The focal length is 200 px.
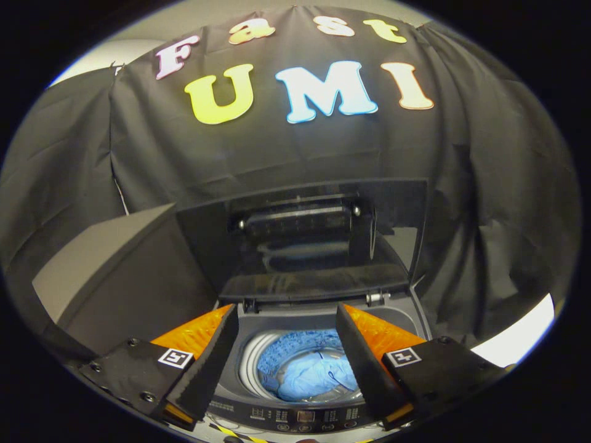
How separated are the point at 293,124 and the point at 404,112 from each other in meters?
0.453

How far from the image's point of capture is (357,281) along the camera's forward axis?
1.074ft

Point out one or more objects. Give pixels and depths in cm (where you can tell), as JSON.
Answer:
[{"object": "control panel", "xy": [292, 418]}, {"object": "top-loading washing machine", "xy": [295, 314], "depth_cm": 33.0}]

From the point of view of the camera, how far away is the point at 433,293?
34.17 inches

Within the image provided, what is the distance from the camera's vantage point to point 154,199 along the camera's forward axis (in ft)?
2.552

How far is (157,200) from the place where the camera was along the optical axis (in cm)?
78.6

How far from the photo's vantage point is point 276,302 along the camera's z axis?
1.165ft

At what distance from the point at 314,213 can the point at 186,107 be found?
2.852 feet

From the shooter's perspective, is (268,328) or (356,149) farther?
(356,149)

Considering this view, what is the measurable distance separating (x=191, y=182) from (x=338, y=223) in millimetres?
770

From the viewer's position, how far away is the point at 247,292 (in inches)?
13.93

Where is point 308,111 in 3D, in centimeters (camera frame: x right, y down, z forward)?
(5.3, -48.7, 66.4)

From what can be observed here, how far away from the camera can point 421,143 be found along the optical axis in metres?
0.644

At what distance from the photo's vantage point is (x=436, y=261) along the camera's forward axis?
2.901 feet

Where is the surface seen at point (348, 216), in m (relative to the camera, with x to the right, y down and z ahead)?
(0.069, -0.007, 0.260)

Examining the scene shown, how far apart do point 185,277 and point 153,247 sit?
9.0cm

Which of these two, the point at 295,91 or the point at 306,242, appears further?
the point at 295,91

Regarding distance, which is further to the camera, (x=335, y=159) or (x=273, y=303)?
(x=335, y=159)
